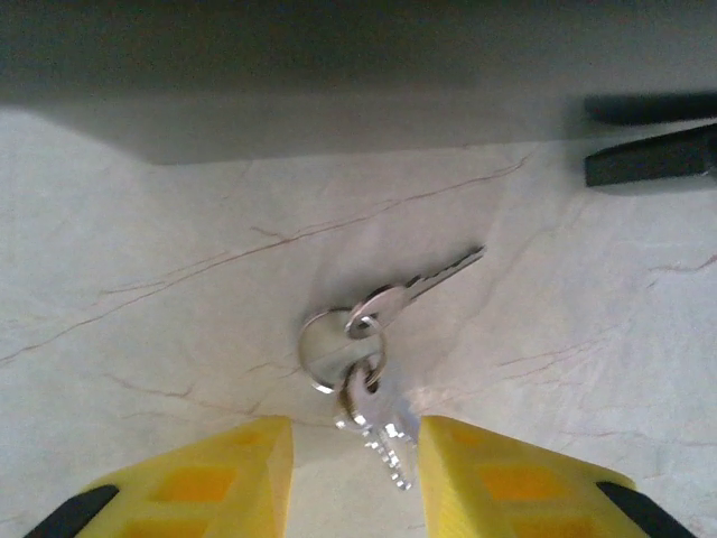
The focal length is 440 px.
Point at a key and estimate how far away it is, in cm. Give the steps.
Pixel: (372, 411)
Edges: (365, 441), (404, 403)
Apparent size = sqrt((404 - 365)^2 + (441 - 403)^2) = 54 px
True size ≈ 1.3 cm
Distance = focal length * true size / apparent size = 440 * 1.3 / 54 = 10.6 cm
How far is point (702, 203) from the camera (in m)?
0.12
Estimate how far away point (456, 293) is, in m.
0.11
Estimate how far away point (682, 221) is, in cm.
12.4
